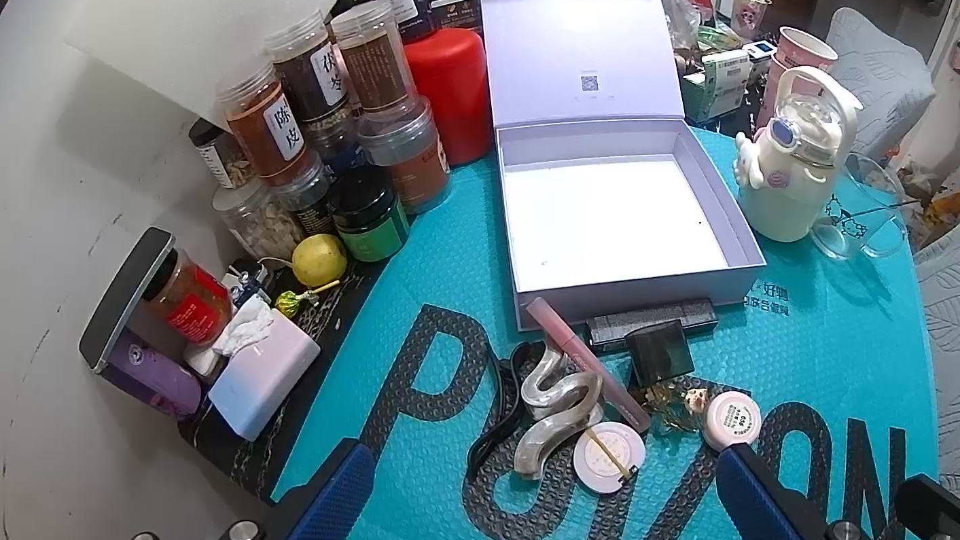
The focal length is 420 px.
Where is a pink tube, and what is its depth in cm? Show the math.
Location: (552, 323)
Edges: (531, 301), (647, 428)
Span in pixels = sqrt((647 - 531)^2 + (428 - 301)^2) = 172 px
Actual span ≈ 13.1 cm
Distance from the camera = focal length * actual span / span in pixels = 420 * 13.1 / 172 = 32.0 cm
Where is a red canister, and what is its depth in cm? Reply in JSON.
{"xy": [446, 62], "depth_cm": 36.0}
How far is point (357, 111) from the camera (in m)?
0.355
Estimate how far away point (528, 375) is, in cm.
30.8
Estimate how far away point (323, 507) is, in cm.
7.7
